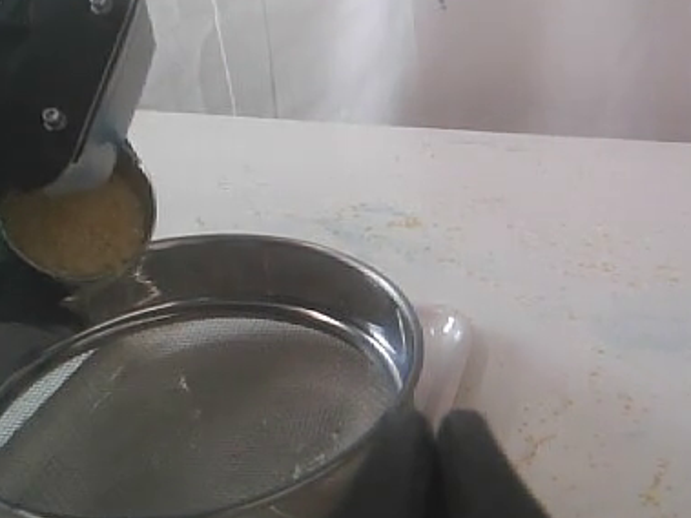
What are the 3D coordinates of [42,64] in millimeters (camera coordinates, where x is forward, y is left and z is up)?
(290, 94, 61)

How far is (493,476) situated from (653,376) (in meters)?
0.37

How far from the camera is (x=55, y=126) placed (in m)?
0.29

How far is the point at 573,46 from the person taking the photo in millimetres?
751

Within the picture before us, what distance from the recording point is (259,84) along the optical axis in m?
0.89

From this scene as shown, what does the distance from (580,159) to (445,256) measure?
0.602 ft

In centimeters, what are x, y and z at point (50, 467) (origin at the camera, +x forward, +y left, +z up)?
(41.1, 12.9, -9.1)

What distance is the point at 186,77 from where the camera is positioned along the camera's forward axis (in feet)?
3.03

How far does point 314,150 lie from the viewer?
0.74 m

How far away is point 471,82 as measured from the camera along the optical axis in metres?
0.80

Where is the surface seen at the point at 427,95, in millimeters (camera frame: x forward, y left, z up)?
(823, -76, 151)

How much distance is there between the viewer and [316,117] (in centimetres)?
88.5

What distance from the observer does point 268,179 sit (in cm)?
69.5

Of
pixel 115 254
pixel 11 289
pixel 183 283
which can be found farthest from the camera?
pixel 183 283

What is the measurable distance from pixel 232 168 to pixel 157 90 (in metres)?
0.27

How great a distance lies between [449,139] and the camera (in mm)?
740

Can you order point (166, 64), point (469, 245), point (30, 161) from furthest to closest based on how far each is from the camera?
point (166, 64) > point (469, 245) > point (30, 161)

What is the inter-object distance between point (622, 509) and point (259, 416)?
0.557 feet

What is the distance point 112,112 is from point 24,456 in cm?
19.2

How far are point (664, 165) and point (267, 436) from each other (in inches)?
15.63

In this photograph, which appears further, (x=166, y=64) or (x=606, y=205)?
(x=166, y=64)

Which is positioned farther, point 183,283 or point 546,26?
point 546,26

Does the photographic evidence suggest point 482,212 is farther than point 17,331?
Yes
